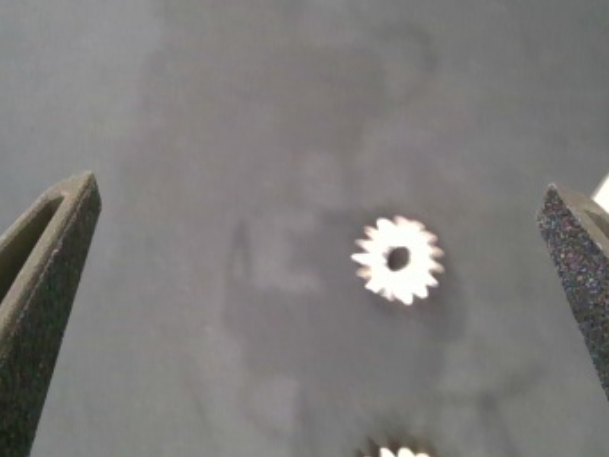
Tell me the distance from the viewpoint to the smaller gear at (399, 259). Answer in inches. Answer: Roughly 11.9 inches.
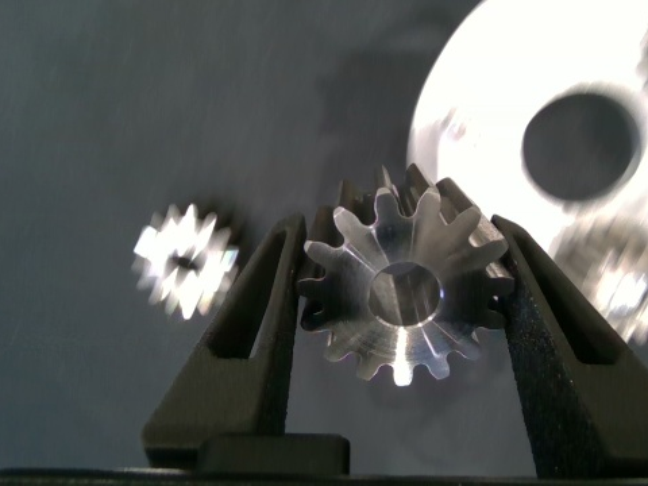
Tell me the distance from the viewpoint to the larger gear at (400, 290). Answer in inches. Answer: Roughly 4.2 inches.
